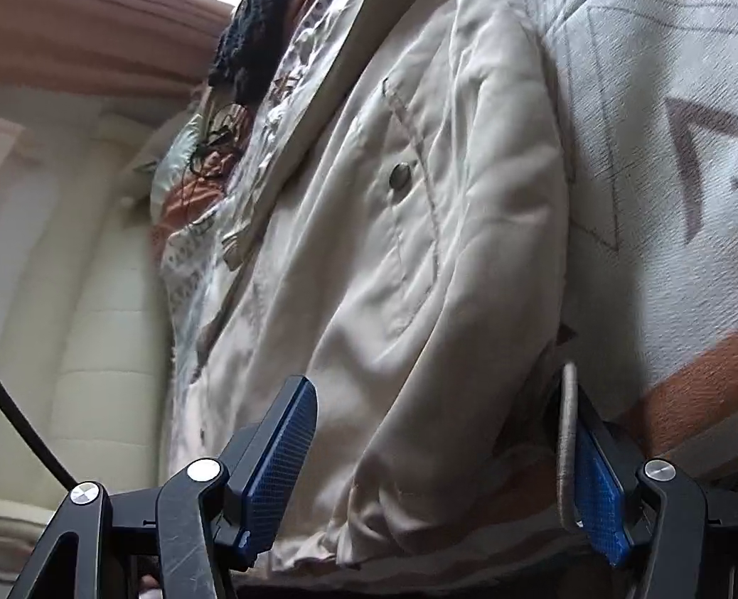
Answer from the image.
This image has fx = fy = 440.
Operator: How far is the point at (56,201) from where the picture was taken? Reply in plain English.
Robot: Around 1411 mm.
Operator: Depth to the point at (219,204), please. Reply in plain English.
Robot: 1068 mm, roughly.
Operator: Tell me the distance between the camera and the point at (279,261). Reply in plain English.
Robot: The depth is 367 mm.
